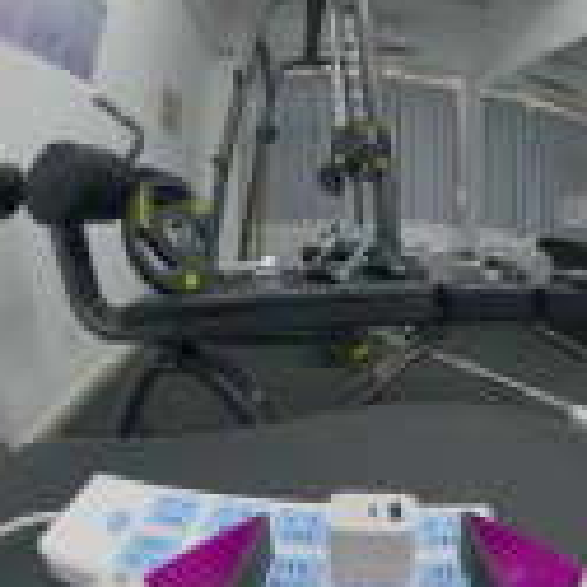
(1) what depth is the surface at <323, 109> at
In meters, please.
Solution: about 4.16 m
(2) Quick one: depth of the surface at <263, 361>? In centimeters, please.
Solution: about 212 cm
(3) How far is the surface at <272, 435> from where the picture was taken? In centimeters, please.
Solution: about 38 cm
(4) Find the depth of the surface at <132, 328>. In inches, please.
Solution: about 31 in
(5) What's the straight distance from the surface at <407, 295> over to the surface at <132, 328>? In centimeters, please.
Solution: about 56 cm
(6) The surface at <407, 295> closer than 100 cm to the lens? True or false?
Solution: true
